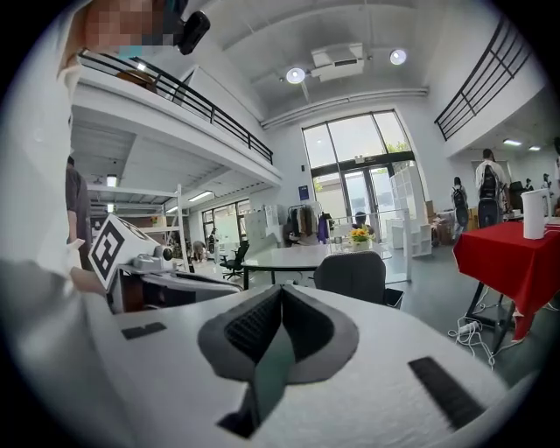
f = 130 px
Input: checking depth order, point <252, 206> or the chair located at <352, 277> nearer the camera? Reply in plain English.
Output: Comparing point <252, 206> and the chair located at <352, 277>, the smaller distance from the camera belongs to the chair located at <352, 277>.
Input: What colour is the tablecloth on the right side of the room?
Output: The tablecloth is red.
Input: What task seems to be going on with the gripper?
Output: It isn't clear what the task is, as the gripper is open and not holding anything.
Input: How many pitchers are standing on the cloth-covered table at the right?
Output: There is one pitcher on that table.
